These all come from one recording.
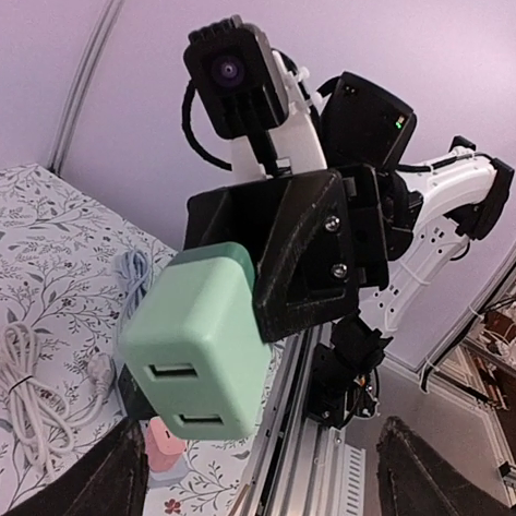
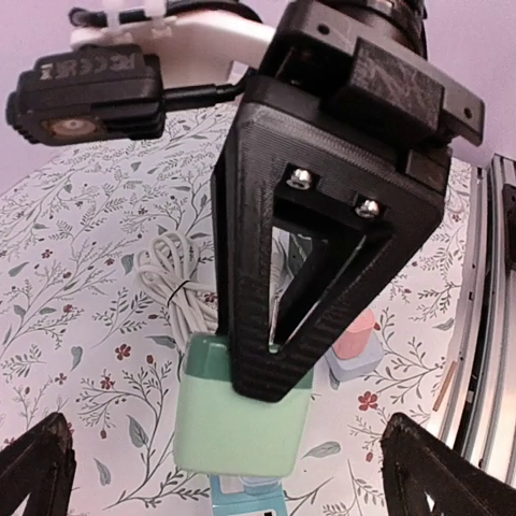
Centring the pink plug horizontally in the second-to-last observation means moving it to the right.
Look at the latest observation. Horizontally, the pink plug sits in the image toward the right.
